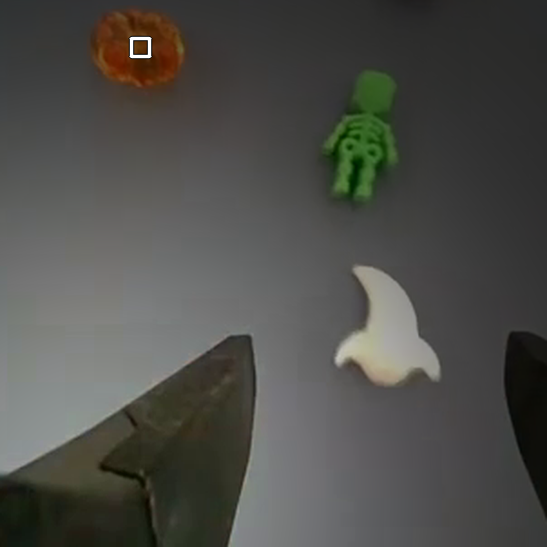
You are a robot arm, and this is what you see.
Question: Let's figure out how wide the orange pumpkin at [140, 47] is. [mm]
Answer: 23 mm

